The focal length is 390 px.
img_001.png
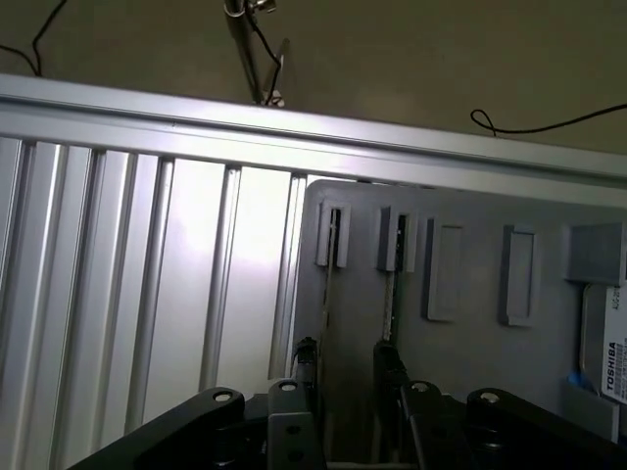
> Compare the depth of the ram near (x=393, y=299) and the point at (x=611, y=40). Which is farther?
It's the point at (x=611, y=40).
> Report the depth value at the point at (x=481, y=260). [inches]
About 8.9 in.
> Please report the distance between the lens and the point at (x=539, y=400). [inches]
Approximately 8.8 in.
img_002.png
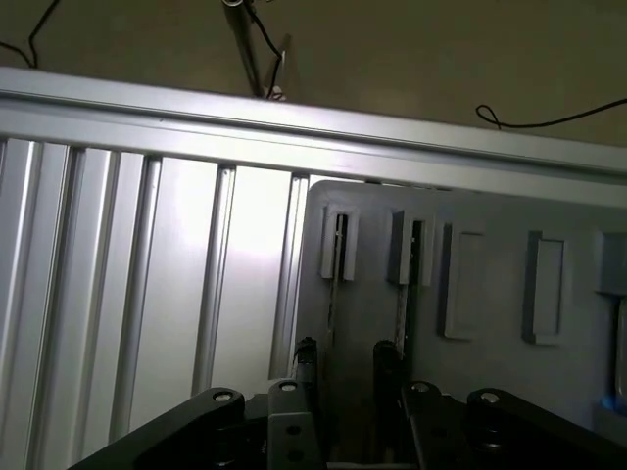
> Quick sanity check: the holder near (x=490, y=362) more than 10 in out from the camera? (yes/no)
no
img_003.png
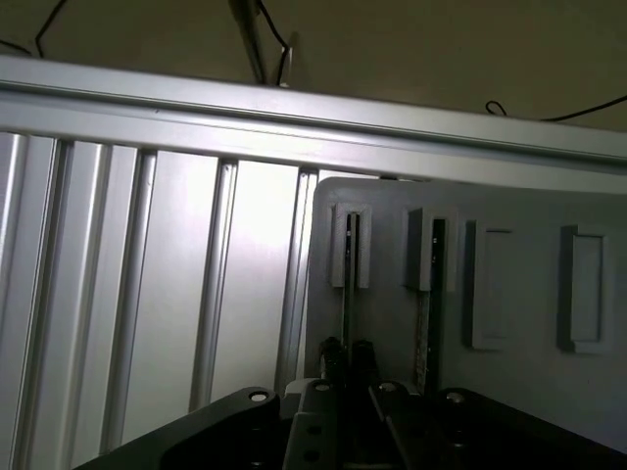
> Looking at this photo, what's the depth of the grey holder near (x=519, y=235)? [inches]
I'd estimate 7.1 in.
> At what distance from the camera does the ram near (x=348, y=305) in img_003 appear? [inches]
About 6.5 in.
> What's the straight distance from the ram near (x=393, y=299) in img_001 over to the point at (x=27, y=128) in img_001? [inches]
roughly 9.1 in
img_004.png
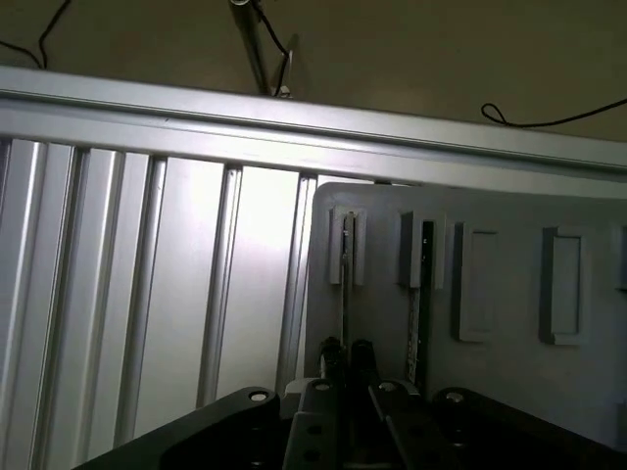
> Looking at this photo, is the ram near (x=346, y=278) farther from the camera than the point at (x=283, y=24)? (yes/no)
no
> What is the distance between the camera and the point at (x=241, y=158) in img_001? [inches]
Looks like 9.0 in.
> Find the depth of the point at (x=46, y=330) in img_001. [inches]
8.6 in, roughly.
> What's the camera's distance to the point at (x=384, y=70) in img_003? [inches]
Close to 42.5 in.
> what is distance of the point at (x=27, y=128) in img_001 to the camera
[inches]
8.7 in, roughly.
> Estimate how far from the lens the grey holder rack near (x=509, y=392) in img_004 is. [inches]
It's 7.5 in away.
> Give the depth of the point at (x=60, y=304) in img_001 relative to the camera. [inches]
That's 8.6 in.
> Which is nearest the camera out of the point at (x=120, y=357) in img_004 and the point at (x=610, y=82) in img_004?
I'd say the point at (x=120, y=357) in img_004.
